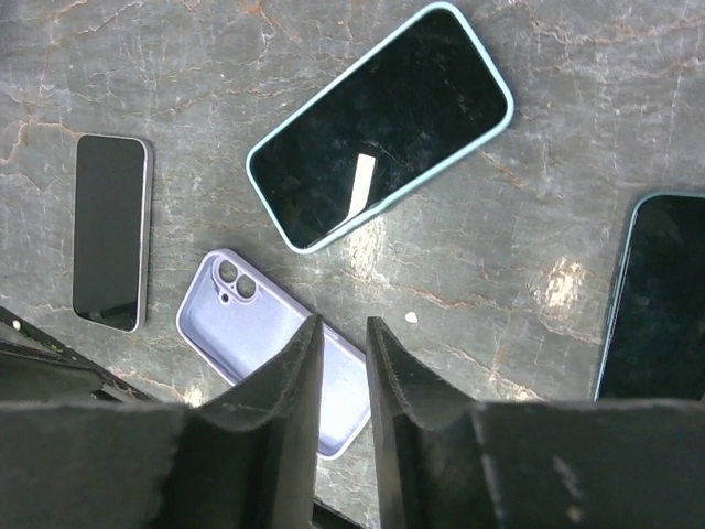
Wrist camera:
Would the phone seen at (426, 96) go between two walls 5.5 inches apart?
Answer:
yep
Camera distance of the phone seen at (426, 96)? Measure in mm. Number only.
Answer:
226
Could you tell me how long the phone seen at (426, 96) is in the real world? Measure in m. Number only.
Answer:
0.15
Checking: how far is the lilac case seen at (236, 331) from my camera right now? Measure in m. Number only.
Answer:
0.30
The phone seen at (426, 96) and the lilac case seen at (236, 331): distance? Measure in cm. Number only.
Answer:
20
